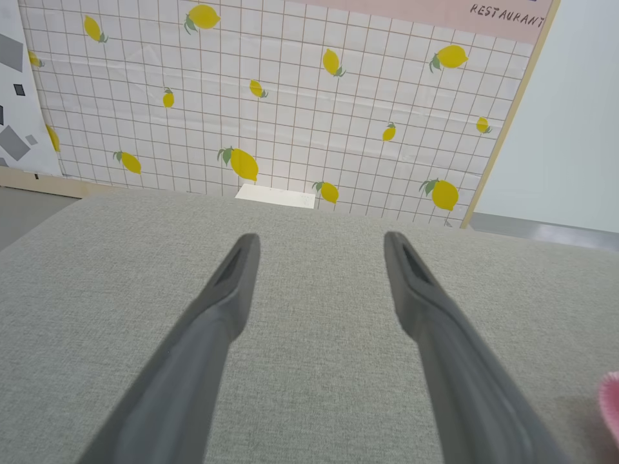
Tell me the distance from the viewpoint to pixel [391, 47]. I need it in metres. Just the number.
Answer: 0.709
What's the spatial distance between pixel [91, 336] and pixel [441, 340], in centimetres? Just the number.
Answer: 23.7
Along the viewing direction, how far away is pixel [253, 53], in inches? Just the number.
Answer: 28.7
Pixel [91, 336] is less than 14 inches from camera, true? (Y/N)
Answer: Y
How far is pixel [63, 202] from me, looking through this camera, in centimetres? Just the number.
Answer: 94.7
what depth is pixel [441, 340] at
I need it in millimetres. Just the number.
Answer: 69
